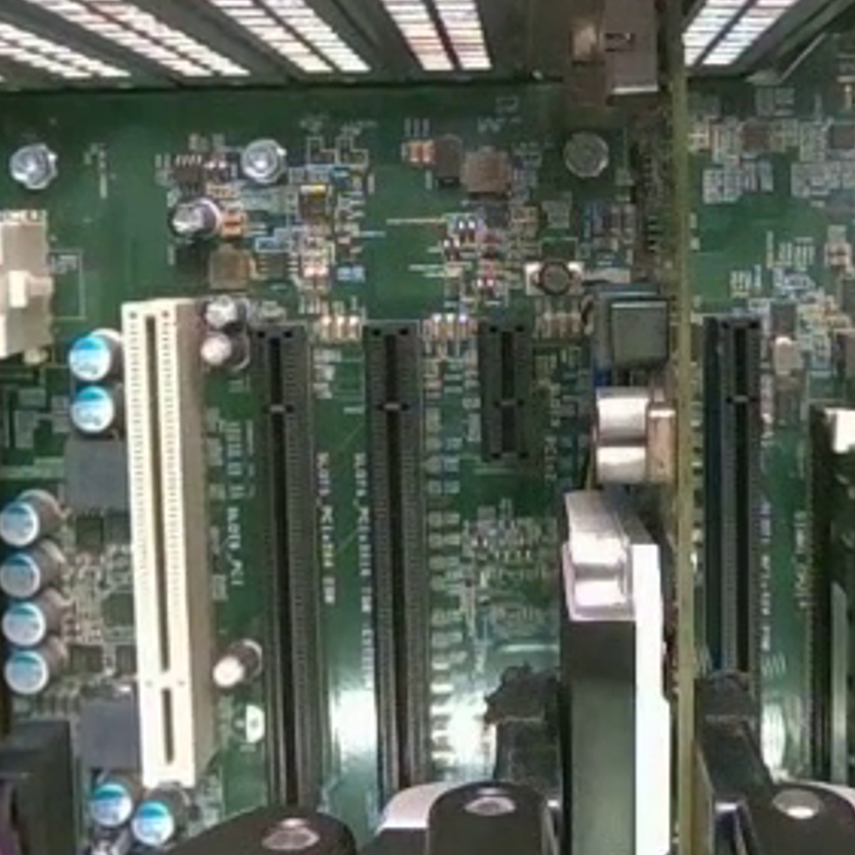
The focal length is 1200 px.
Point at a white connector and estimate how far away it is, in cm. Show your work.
Position in the image: (162, 330)
Endpoints: (161, 299), (177, 783)
Apparent size = sqrt((177 - 161)**2 + (783 - 299)**2) = 484 px
Physical size ~ 8.5 cm
Distance from the camera = focal length * physical size / apparent size = 1200 * 8.5 / 484 = 21.1 cm
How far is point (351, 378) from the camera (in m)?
0.220
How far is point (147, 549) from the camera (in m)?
0.209
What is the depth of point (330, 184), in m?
0.218
